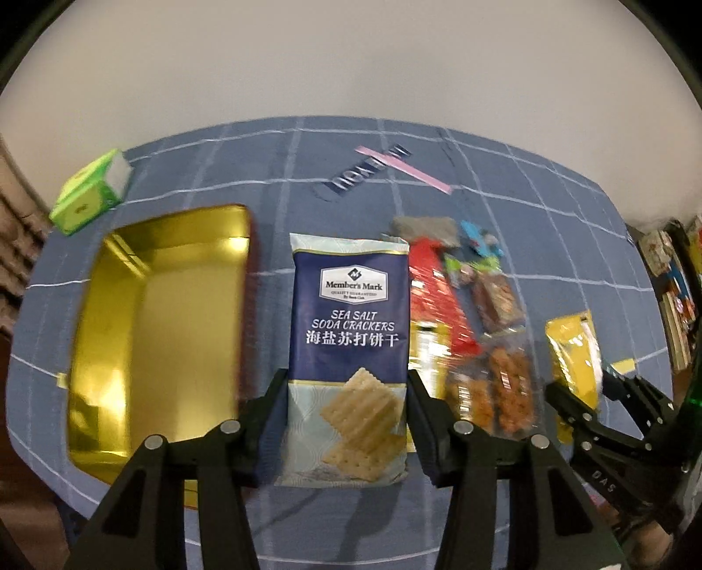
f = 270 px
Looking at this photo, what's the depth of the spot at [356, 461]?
Approximately 9.7 cm.
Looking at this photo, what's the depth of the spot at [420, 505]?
Approximately 15.9 cm.
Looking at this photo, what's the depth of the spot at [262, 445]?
Approximately 7.1 cm.
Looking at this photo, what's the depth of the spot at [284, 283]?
Approximately 23.3 cm.
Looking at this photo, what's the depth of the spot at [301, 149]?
Approximately 31.8 cm.
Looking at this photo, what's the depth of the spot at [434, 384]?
Approximately 18.3 cm.
